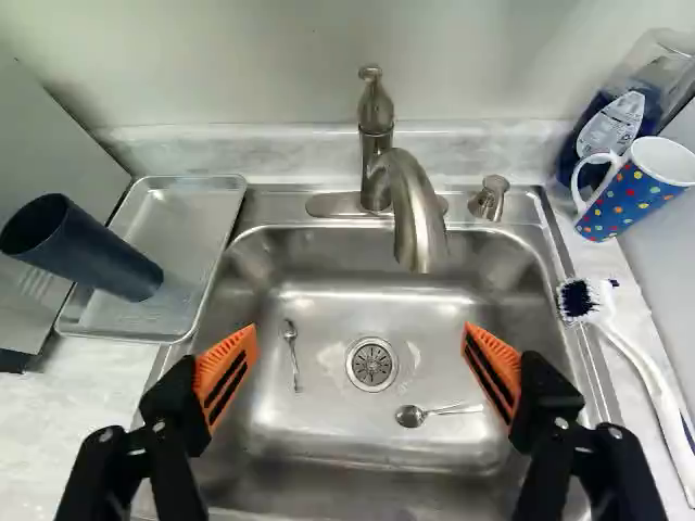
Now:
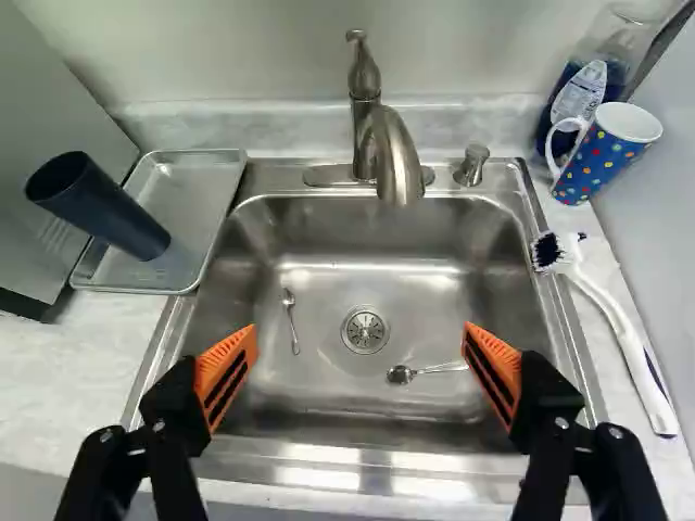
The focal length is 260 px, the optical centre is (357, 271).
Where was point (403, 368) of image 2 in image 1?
[413, 409]
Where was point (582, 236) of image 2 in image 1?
[614, 283]
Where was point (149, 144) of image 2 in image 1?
[141, 169]
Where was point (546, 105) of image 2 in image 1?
[572, 133]
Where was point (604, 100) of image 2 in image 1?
[639, 134]
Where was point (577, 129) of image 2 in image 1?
[607, 163]
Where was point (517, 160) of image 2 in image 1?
[536, 188]
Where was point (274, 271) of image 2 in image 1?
[274, 300]
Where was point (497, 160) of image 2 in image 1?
[515, 188]
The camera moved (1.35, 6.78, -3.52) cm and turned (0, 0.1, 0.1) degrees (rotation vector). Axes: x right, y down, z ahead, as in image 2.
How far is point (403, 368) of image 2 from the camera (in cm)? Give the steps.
In image 1: (413, 409)
Lens distortion: small
Corrected for the turn = (413, 409) rotated by (0, -0.1, -0.1) degrees = (413, 409)
Shift in y = 409 − 368 = 41 px
Pixels from centre = 409 − 271 = 138 px
Depth = (focal length × move down − pixels from centre × move ahead) ÷ shift = (260 × 6.78 − 138 × (-3.52)) ÷ 41 = (1762.8 − (-485.76)) ÷ 41 = 2248.56 ÷ 41 = 54.8 cm
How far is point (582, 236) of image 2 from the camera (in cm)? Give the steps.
In image 1: (614, 283)
Lens distortion: small
Corrected for the turn = (614, 283) rotated by (0, -0.1, -0.1) degrees = (613, 283)
Shift in y = 283 − 236 = 47 px
Pixels from centre = 283 − 271 = 12 px
Depth = (focal length × move down − pixels from centre × move ahead) ÷ shift = (260 × 6.78 − 12 × (-3.52)) ÷ 47 = (1762.8 − (-42.24)) ÷ 47 = 1805.04 ÷ 47 = 38.4 cm
